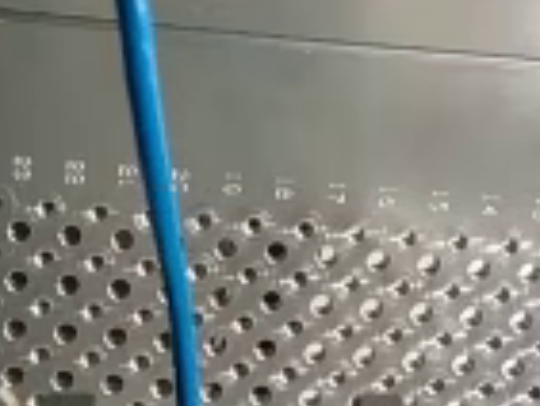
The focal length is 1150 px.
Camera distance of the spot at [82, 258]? It's roughly 44.2 centimetres from the lens.
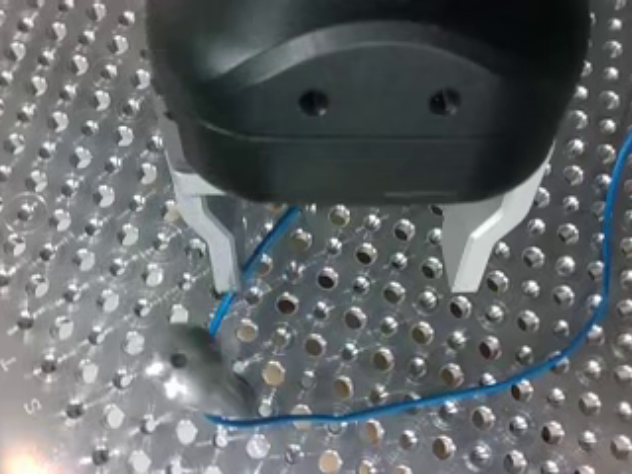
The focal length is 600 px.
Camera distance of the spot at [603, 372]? It's roughly 25.0 centimetres from the lens.
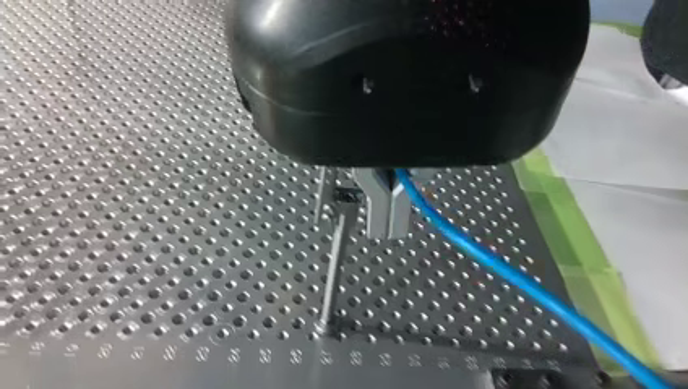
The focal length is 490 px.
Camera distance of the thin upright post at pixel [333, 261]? It's roughly 29.5 centimetres from the lens.
